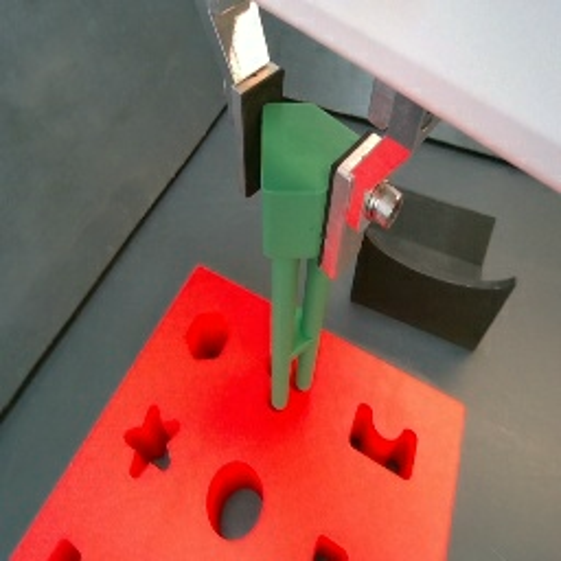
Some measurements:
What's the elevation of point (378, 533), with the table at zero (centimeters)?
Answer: 5.1 cm
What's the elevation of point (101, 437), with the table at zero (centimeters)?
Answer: 5.1 cm
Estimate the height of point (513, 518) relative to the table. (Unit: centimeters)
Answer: 0.0 cm
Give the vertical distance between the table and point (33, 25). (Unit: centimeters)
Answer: 14.3 cm
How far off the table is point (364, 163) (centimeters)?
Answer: 21.2 cm
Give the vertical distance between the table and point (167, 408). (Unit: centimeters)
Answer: 5.1 cm
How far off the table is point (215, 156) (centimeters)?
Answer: 0.0 cm
